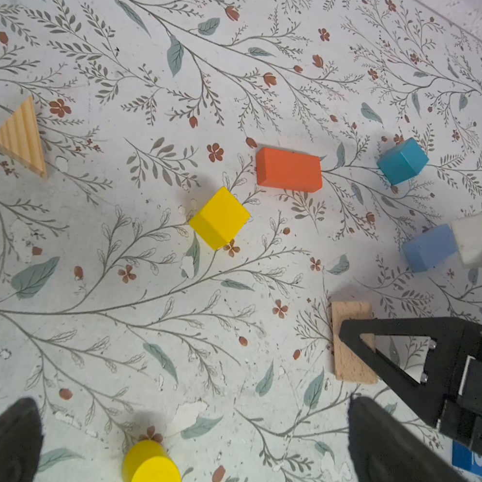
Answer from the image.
- If the yellow cylinder near (149, 469) were perfectly sharp in this shot, would any blur on the teal cube near (404, 161) come from it being in front of the focus or behind the focus?
- Behind the focus
- In a sideways sweep starting at the far left edge of the camera view, does the gripper line up with the orange brick near (291, 171) before or after its current spot?
- After
- If some code reports x(the orange brick near (291, 171)) < x(the yellow cylinder near (149, 469)) for this photo, which way across the image, right or left, does its x-axis run?
- Left
- Suppose a hand presses on the camera-view left side of the teal cube near (404, 161) and shoves it sideways; will the teal cube near (404, 161) go away from the gripper or toward the gripper?
- Away from the gripper
- When handing tools across in bottom-to-top image order, which of the yellow cylinder near (149, 469) or the teal cube near (404, 161) passes over last?
- The teal cube
- Adding atmospheric haze in post, where far objects fade toward gray, which of the yellow cylinder near (149, 469) or the orange brick near (291, 171) would keep more of its original color?
- The yellow cylinder
